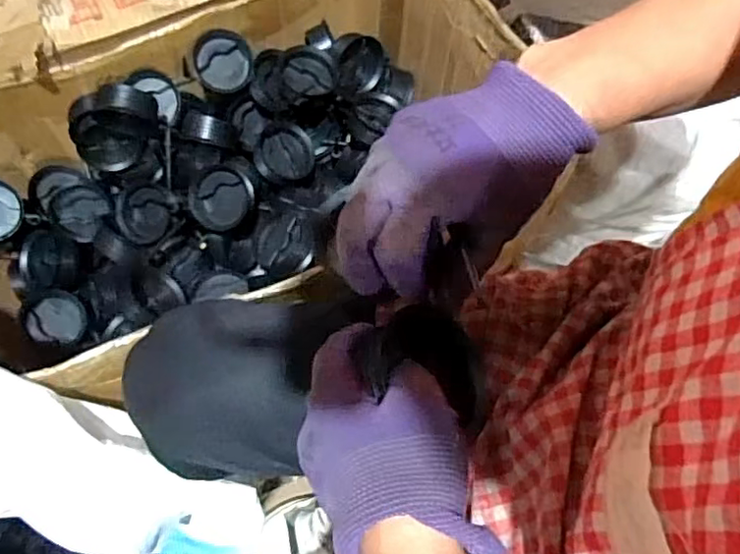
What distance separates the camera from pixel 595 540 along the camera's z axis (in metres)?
0.24

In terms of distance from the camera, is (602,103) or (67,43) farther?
(67,43)

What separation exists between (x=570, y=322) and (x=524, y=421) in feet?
0.27

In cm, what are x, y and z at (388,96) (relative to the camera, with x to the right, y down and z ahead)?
(2.1, -22.5, 77.0)

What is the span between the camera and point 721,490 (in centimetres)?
19.0

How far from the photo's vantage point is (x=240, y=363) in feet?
1.20

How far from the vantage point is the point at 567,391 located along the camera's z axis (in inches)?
12.90

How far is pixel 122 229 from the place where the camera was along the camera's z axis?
706 millimetres

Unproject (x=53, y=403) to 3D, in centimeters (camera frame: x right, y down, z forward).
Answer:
(-23.5, 9.4, 42.5)

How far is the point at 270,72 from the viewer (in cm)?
76.2

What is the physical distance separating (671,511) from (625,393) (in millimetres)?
75

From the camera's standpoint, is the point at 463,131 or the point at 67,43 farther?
the point at 67,43

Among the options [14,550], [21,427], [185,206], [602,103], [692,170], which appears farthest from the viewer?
[185,206]

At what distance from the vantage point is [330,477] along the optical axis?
260mm

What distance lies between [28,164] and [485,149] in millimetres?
711

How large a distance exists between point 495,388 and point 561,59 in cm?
18.2

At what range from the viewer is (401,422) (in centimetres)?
26.2

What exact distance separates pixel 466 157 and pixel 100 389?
37.0 cm

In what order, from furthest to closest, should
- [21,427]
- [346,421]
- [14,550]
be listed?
[14,550], [21,427], [346,421]

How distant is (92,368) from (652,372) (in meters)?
0.39

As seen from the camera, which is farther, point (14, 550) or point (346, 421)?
point (14, 550)

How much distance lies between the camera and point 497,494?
346 mm

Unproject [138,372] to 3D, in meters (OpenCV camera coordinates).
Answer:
(-0.148, 0.061, 0.368)
